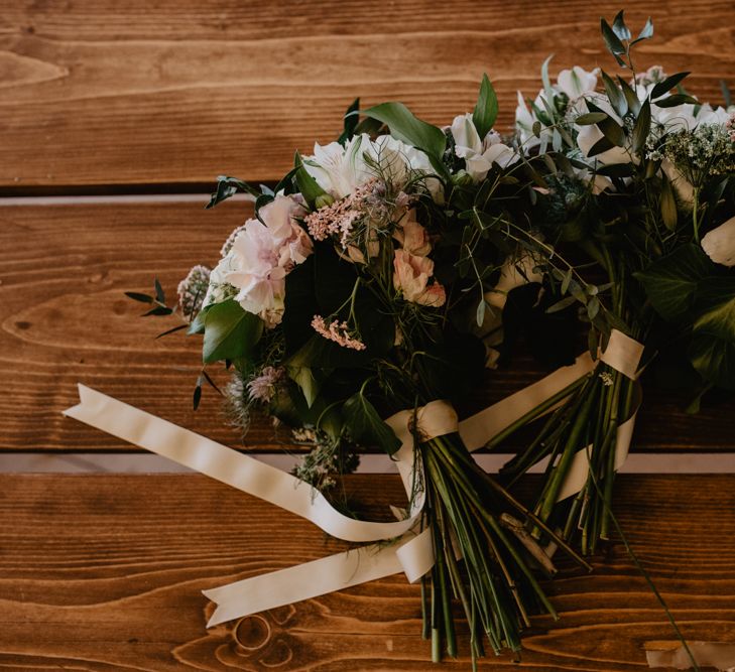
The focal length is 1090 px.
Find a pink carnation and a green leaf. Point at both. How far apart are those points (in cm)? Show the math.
Pink carnation: pixel (265, 258), depth ≈ 71.1 cm
Green leaf: pixel (409, 128), depth ≈ 72.5 cm
Gap across the image ≈ 12.9 cm
Depth gap = 72.5 − 71.1 = 1.4 cm
Distance = √(gap across the image² + depth gap²) = √(12.9² + 1.4²) = 13.0 cm
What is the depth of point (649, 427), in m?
0.85
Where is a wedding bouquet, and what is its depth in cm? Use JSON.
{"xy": [385, 336], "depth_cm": 73.2}
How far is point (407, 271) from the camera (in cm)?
71.7
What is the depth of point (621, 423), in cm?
79.4
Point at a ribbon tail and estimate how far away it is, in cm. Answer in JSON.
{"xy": [321, 578], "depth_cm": 82.7}
